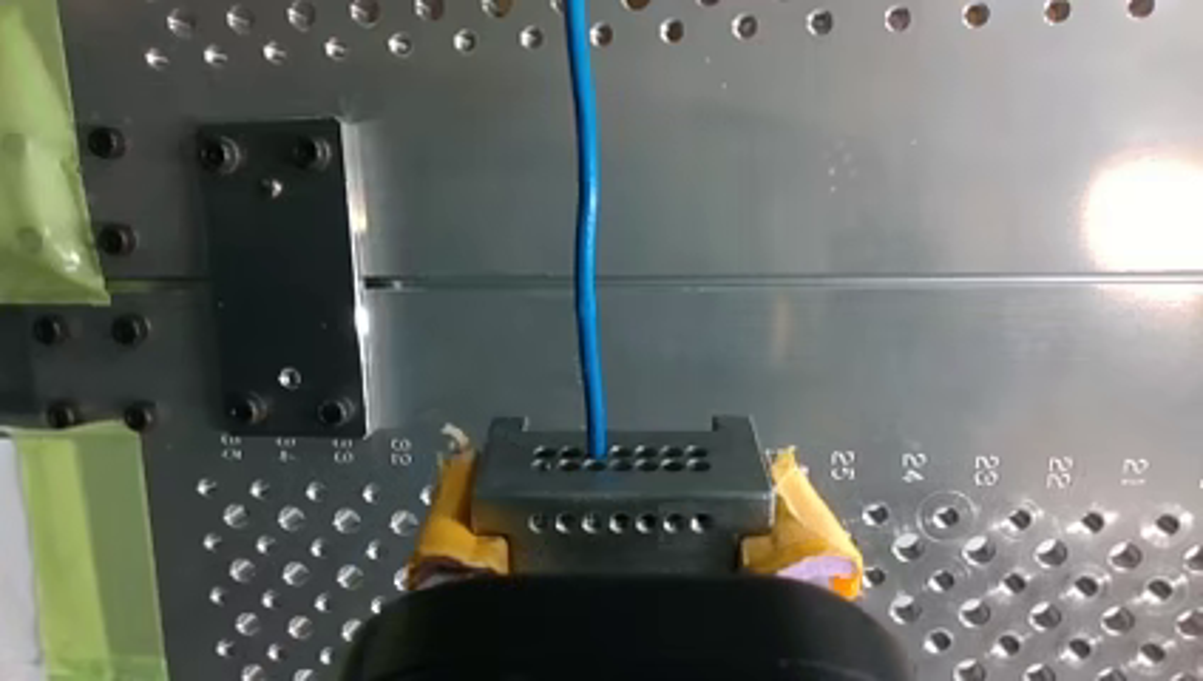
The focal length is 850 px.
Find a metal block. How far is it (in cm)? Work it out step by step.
Pixel: (273, 177)
Edges: (267, 122), (301, 432)
Size in the image = sqrt((301 - 267)**2 + (432 - 122)**2) = 312 px
True size ~ 9.7 cm
Distance = focal length * true size / size in the image = 850 * 9.7 / 312 = 26.4 cm
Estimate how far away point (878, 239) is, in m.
0.241
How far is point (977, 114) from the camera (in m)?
0.230
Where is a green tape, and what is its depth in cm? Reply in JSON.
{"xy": [80, 463], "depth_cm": 29.8}
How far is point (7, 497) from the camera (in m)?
0.307
